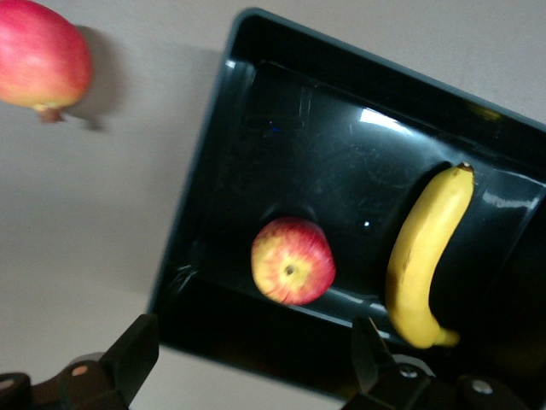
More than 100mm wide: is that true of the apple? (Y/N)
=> N.
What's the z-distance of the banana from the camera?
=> 284mm.
